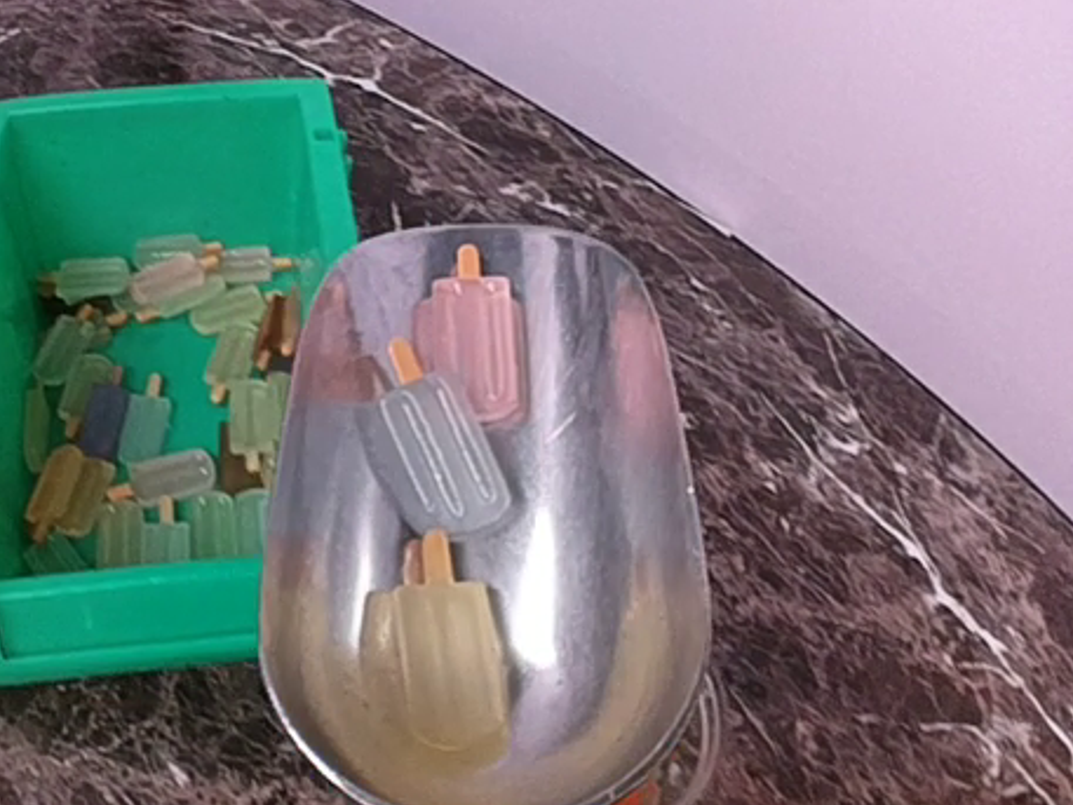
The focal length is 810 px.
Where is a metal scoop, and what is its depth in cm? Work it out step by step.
Location: (588, 566)
Edge pixels: (264, 624), (707, 624)
Apparent size = 707 - 264 = 443 px
Real size ~ 5.6 cm
Depth = focal length * real size / apparent size = 810 * 5.6 / 443 = 10.2 cm
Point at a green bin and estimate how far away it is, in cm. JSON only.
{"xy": [240, 165], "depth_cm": 26.2}
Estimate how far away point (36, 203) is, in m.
0.24
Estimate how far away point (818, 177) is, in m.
0.47
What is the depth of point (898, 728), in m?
0.32
